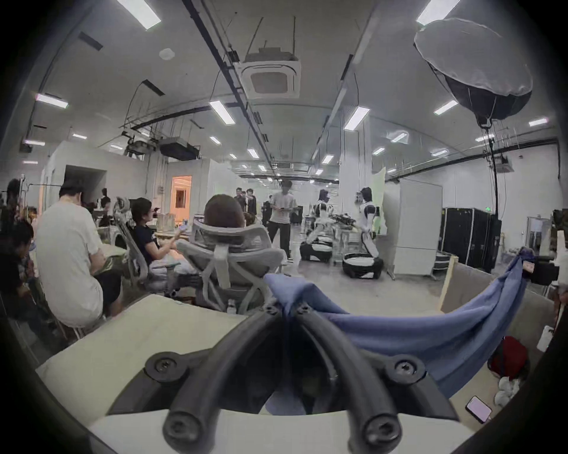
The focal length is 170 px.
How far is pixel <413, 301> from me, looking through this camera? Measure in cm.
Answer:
168.5 centimetres
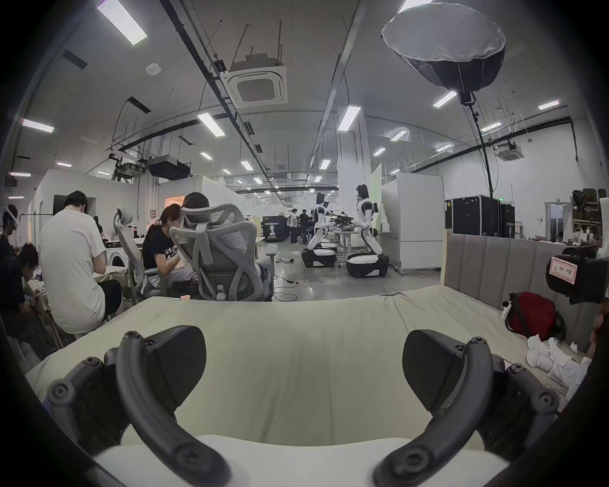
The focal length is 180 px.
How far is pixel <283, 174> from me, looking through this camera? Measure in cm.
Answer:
773.3 centimetres
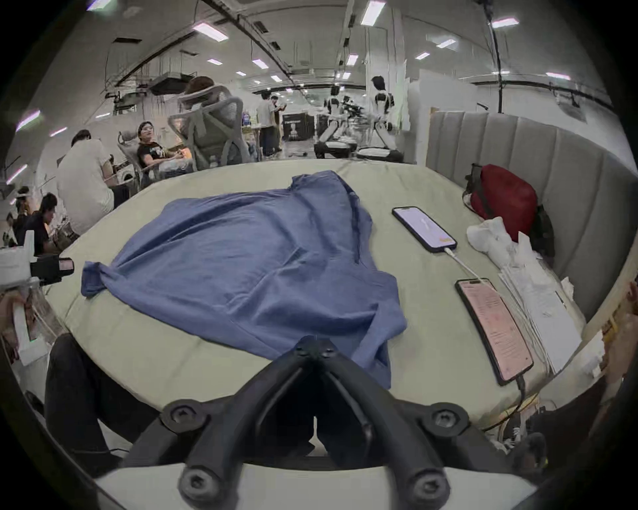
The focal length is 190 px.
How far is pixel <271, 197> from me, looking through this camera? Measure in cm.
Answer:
48.6 centimetres
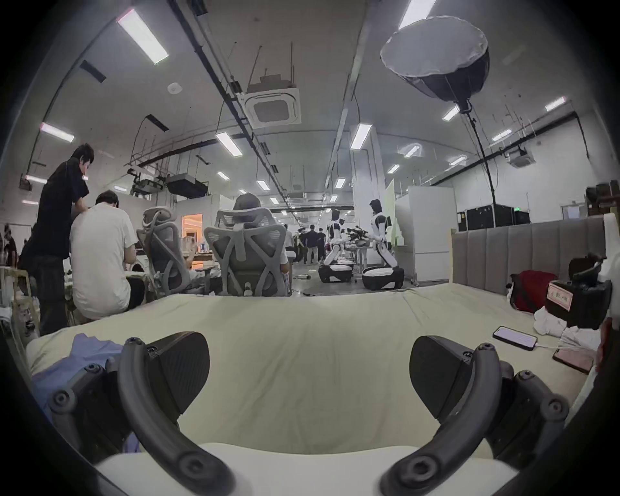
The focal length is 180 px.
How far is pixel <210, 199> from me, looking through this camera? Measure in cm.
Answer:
639.3 centimetres
